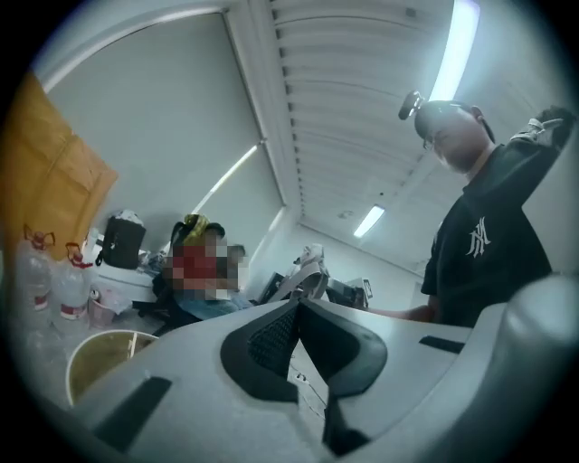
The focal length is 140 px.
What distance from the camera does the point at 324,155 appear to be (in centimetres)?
218.3

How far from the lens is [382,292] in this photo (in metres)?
3.082

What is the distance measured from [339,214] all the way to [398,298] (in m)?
2.806

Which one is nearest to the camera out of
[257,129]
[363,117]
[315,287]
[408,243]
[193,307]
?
[315,287]

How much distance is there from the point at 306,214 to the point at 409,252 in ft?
10.084

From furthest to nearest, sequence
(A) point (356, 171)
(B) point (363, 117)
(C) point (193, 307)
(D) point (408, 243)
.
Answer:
(D) point (408, 243) > (A) point (356, 171) > (B) point (363, 117) > (C) point (193, 307)

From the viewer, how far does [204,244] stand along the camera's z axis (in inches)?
49.78

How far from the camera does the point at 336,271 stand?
3.500m

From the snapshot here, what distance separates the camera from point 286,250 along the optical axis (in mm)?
3843

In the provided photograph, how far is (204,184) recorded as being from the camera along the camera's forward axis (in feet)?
4.759

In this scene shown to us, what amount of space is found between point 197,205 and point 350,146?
90.35 inches

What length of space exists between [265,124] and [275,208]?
1.862m

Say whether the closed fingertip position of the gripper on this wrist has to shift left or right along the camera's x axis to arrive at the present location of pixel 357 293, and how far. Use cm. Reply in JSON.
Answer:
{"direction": "right", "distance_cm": 13.7}

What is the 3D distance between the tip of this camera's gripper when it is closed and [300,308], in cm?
1.3

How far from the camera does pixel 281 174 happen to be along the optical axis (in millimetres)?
2610

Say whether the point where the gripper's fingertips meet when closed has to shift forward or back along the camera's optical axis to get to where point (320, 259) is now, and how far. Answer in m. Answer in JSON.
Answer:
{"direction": "forward", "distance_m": 0.150}

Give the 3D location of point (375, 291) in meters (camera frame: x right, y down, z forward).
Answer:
(2.126, 1.569, 3.114)

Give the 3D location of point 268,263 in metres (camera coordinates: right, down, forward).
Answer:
(-0.695, 0.833, 3.497)

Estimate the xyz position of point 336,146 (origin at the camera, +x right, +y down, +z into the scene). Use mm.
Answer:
(659, -1361, 1927)

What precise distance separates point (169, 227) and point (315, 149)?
2435mm

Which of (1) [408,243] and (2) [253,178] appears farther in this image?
(1) [408,243]

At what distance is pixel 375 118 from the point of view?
1.263 m

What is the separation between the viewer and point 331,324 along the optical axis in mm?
71

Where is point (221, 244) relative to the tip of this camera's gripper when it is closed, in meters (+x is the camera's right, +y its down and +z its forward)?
(-0.787, 0.081, 1.232)

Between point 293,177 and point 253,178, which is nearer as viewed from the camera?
point 253,178

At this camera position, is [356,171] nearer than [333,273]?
Yes

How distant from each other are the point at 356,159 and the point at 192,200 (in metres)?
2.400
